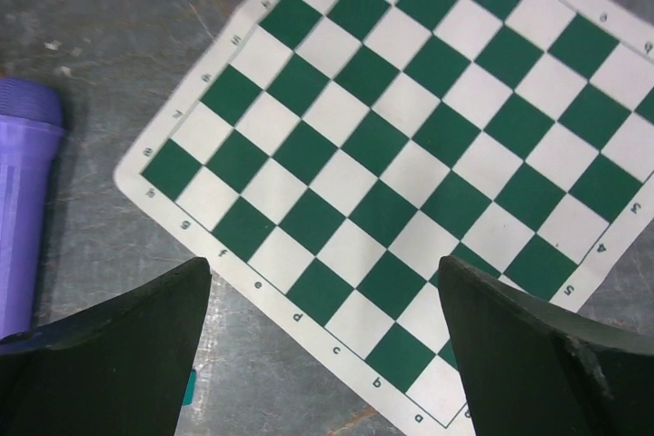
Question: Which direction, left or right, would you tug the purple tube at x=22, y=113 to get it farther from the middle of the image?
Answer: left

Question: If you faced the camera, which of your ears, left or right, would be nearer to the purple tube at x=22, y=113?
Answer: right

